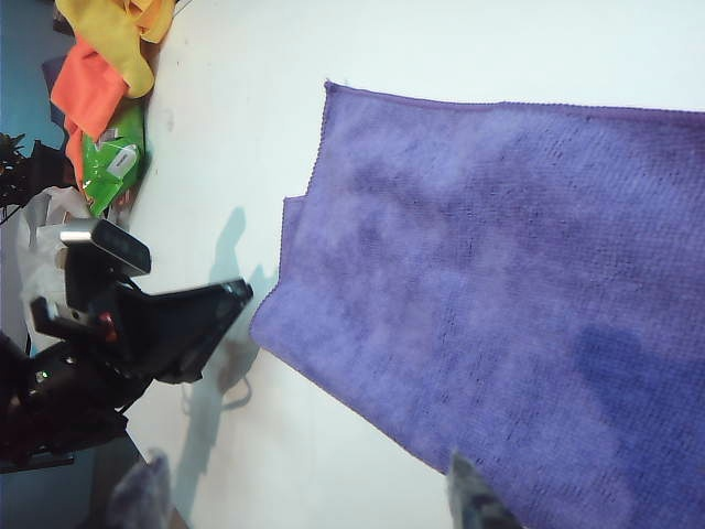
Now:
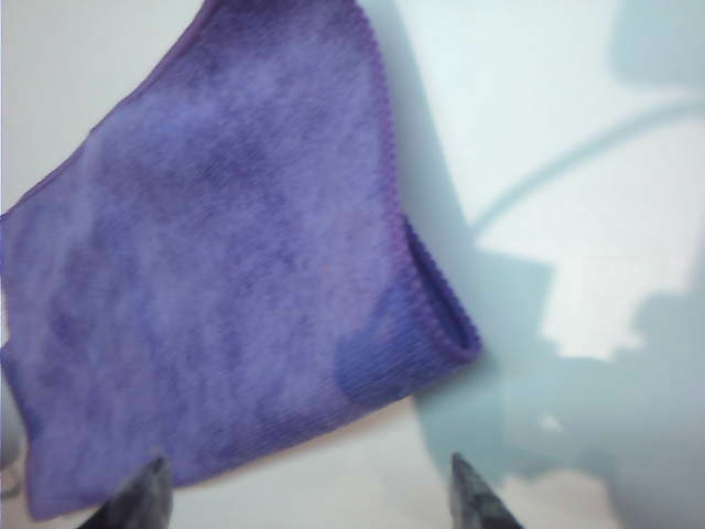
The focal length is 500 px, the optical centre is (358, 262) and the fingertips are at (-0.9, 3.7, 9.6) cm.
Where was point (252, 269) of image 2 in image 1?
[605, 371]
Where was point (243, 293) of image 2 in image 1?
[576, 378]
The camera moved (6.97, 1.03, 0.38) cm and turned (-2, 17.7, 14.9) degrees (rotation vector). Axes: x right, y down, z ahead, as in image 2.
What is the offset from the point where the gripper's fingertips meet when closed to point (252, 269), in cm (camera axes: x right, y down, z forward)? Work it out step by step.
Same point in image 1: (605, 371)
Lens distortion: small
Corrected for the turn = (605, 371) rotated by (2, -17.7, -14.9) degrees = (449, 302)
Parallax in x = 449 - 252 = 197 px
Pixels from centre = 449 - 358 = 91 px
Depth = (focal length × move right - pixels from centre × move ahead) / parallax = (500 × 6.97 - 91 × 0.38) / 197 = (3485 - 34.58) / 197 = 3450.42 / 197 = 17.5 cm
Right of the camera = (x - centre x) × depth / focal length = (252 - 358) × 17.5 / 500 = -3.7 cm
Down from the camera = (y - centre y) × depth / focal length = (269 - 262) × 17.5 / 500 = 0.2 cm
Offset = (right, down, depth) - fingertips = (-3.7, 0.2, 17.5) - (-0.9, 3.7, 9.6) = (-2.8, -3.5, 7.9) cm
Would the fingertips close on that exact spot? no
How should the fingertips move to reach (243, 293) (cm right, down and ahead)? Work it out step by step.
Same point in image 1: (576, 378)
Lens distortion: small
Corrected for the turn = (576, 378) rotated by (2, -17.7, -14.9) degrees = (428, 315)
Parallax in x = 428 - 243 = 185 px
Pixels from centre = 428 - 358 = 70 px
Depth = (focal length × move right - pixels from centre × move ahead) / parallax = (500 × 6.97 - 70 × 0.38) / 185 = (3485 - 26.6) / 185 = 3458.4 / 185 = 18.7 cm
Right of the camera = (x - centre x) × depth / focal length = (243 - 358) × 18.7 / 500 = -4.3 cm
Down from the camera = (y - centre y) × depth / focal length = (293 - 262) × 18.7 / 500 = 1.2 cm
Offset = (right, down, depth) - fingertips = (-4.3, 1.2, 18.7) - (-0.9, 3.7, 9.6) = (-3.4, -2.5, 9.1) cm
Would the fingertips close on that exact spot? no
